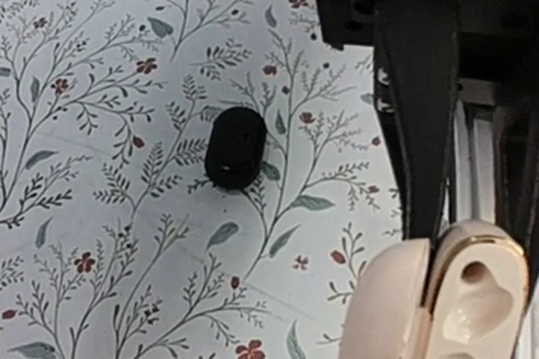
Q1. From the point of view of a person staring straight into this camera, is the open charging case near 471,324 toward their left or right?
1: right 2: left
A1. 2

Q2. If the robot was trying to centre the open charging case near 471,324, did its aim overshoot to the right?
1: yes 2: no
A2. 2

